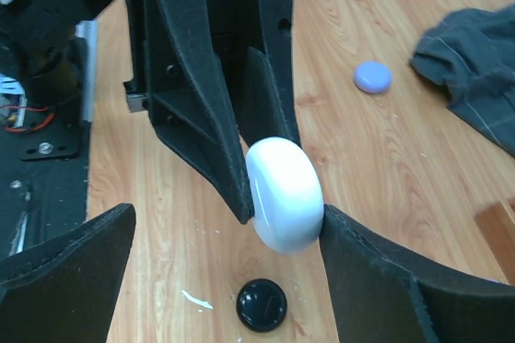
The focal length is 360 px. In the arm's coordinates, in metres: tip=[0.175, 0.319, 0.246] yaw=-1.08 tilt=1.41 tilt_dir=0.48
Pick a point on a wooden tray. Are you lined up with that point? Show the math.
Wooden tray: at (508, 224)
Going straight down, the gripper lands at: (216, 309)
Offset right in the image ≈ 0.294 m
Offset up in the image ≈ 0.077 m
Image right, in the arm's axes = (cos(yaw), sin(yaw)) = (cos(-1.08), sin(-1.08)) = (0.471, -0.882)
Image up, in the arm's axes = (-sin(yaw), cos(yaw)) = (0.882, 0.471)
Move = offset right * image right + offset up * image up = 0.294 * (0.471, -0.882) + 0.077 * (0.882, 0.471) = (0.206, -0.223) m
Goal = tip + move = (0.175, 0.319) + (0.206, -0.223) = (0.381, 0.096) m
Distance to move = sqrt(0.206^2 + (-0.223)^2) = 0.304 m
Lined up (within 0.02 m)? 0.304 >= 0.02, so no
